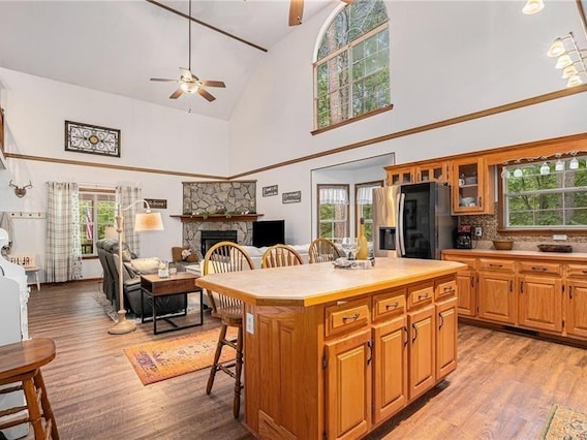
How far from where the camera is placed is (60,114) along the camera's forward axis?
23.1 ft

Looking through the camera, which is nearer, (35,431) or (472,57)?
(35,431)

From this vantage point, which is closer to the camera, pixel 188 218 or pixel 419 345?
pixel 419 345

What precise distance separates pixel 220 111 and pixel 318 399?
9.29 m

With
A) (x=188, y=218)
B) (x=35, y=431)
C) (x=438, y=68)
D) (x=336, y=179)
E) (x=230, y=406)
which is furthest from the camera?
(x=188, y=218)

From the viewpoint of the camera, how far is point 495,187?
4227 millimetres

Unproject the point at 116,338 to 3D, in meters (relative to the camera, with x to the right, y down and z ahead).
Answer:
(-2.04, 1.36, 3.50)

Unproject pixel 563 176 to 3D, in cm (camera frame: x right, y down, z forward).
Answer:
(327, -53, 386)

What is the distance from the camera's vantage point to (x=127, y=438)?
1818 mm

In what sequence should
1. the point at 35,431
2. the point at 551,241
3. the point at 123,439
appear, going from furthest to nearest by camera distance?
1. the point at 551,241
2. the point at 123,439
3. the point at 35,431

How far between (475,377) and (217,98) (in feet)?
28.8

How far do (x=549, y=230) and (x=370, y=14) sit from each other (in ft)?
15.7

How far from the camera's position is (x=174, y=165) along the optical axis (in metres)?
8.78

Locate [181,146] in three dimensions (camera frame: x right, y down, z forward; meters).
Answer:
(-3.27, -2.15, 8.91)

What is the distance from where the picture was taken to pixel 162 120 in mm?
8591

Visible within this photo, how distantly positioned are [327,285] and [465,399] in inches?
61.3

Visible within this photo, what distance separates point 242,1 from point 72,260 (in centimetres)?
673

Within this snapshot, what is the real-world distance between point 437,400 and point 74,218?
7887 millimetres

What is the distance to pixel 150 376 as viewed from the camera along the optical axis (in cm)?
257

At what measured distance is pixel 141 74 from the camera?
7464 millimetres

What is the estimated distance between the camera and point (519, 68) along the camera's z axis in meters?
4.00

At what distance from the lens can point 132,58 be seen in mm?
7069
